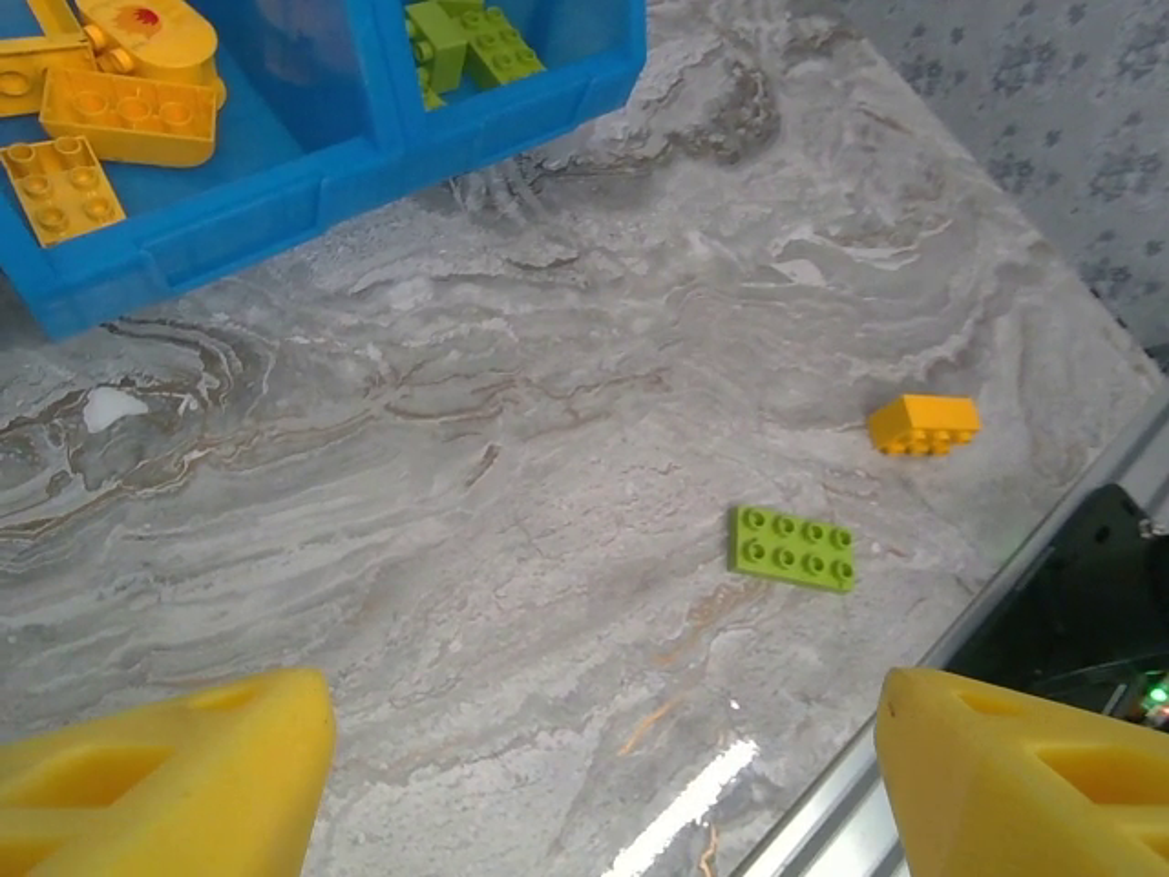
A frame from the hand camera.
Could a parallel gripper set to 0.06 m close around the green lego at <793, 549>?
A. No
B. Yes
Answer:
B.
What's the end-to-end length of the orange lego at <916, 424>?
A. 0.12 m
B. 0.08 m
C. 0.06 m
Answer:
C.
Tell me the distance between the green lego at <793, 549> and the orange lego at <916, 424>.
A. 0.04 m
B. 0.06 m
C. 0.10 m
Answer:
C.
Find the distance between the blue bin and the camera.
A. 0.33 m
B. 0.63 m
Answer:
A.
